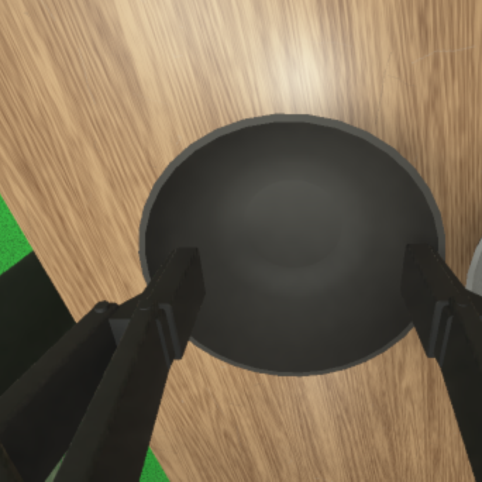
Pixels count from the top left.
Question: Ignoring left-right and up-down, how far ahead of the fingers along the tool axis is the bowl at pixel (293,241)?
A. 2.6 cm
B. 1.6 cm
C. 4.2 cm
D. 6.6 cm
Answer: C. 4.2 cm

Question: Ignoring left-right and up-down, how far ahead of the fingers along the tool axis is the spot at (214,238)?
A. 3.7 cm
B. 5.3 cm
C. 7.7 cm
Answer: A. 3.7 cm

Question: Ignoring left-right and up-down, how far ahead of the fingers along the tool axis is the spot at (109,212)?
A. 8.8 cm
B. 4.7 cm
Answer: B. 4.7 cm

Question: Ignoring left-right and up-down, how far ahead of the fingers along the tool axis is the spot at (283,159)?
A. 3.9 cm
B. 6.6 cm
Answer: A. 3.9 cm

